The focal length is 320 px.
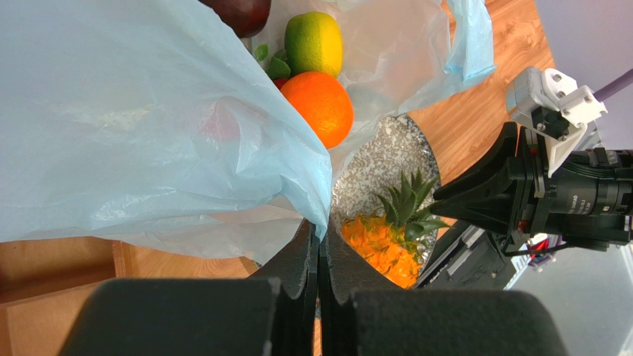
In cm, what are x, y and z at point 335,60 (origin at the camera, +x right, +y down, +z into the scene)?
(1.4, -12.0, 31.7)

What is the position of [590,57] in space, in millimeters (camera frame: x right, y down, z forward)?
(520, -239, 613)

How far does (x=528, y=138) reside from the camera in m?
0.268

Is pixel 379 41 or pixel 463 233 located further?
pixel 463 233

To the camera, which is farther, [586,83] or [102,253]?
[586,83]

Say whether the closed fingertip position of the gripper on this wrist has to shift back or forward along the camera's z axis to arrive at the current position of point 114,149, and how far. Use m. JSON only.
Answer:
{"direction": "forward", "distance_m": 0.038}

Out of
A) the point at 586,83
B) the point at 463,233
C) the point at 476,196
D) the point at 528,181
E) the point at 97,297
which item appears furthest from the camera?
the point at 586,83

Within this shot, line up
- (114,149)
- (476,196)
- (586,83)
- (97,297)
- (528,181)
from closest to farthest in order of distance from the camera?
1. (97,297)
2. (114,149)
3. (528,181)
4. (476,196)
5. (586,83)

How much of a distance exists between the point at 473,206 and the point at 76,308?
0.372 meters

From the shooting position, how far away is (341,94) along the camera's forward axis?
297 mm

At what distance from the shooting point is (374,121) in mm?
363

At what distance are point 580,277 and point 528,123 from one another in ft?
1.967

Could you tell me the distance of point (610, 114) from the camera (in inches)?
25.91

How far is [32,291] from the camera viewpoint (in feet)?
0.815

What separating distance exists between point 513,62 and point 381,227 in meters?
0.446

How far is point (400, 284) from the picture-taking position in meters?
0.295

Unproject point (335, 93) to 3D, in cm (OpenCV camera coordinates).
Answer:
(1.3, -7.9, 29.1)

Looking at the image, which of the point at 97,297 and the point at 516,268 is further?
the point at 516,268

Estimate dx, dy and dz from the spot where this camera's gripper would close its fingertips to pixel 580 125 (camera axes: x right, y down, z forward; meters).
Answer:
(0.182, -0.058, 0.072)

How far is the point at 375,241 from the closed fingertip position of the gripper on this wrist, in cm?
16.4

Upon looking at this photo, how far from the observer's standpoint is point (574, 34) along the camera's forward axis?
1.977 feet

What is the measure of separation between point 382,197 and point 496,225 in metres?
0.130

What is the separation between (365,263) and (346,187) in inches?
11.79

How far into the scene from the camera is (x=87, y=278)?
265mm

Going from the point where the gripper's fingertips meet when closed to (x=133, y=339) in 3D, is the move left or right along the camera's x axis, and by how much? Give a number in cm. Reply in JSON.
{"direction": "left", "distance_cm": 1.7}

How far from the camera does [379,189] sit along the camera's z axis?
0.410 meters

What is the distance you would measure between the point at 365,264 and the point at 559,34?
754 mm
